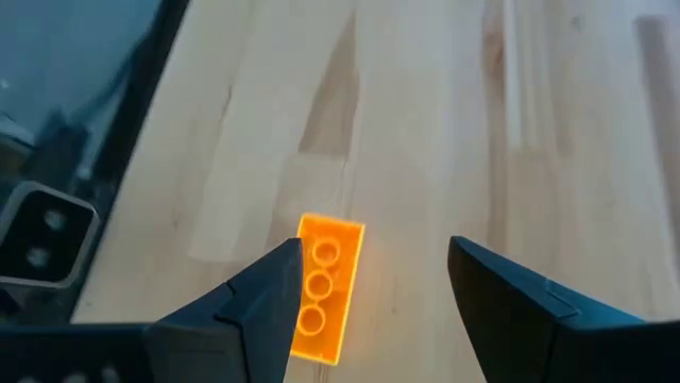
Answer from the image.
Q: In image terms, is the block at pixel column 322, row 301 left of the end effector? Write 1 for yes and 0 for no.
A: 1
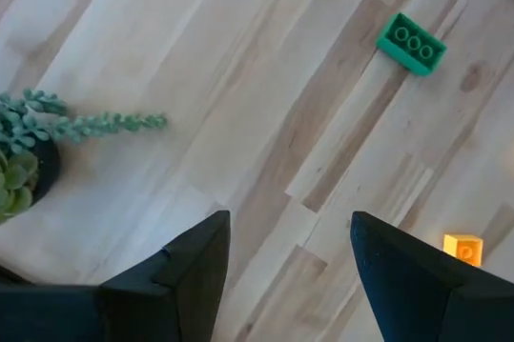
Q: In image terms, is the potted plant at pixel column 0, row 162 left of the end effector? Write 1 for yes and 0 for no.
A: 1
